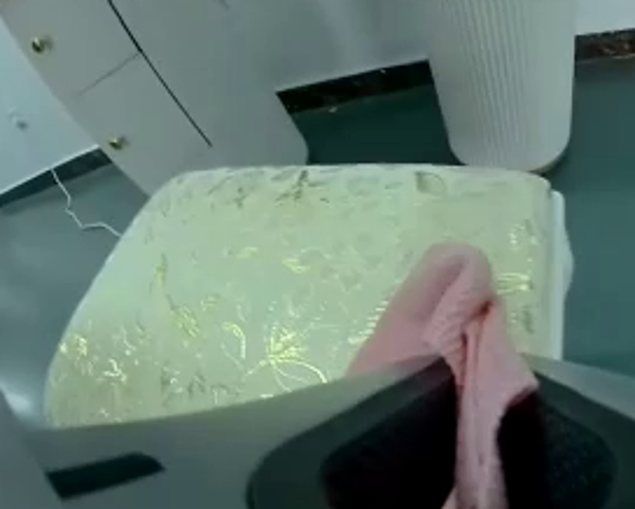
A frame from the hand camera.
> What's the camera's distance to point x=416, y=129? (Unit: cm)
87.8 centimeters
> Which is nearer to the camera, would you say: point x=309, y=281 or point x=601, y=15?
point x=309, y=281
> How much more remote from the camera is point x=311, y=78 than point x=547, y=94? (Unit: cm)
60.3 centimeters
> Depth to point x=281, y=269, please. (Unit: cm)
21.4 centimeters
